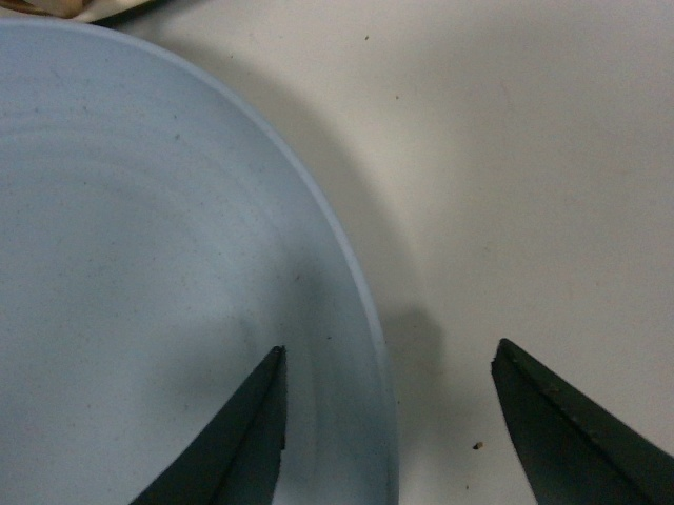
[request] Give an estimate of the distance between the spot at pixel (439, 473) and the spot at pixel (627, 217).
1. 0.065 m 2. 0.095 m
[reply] 2
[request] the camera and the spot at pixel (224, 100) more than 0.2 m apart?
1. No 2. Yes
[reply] 1
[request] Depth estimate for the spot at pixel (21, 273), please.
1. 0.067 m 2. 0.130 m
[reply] 2
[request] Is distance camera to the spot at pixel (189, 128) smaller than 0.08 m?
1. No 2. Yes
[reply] 1
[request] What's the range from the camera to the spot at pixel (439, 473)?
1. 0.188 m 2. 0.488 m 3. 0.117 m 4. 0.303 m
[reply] 3
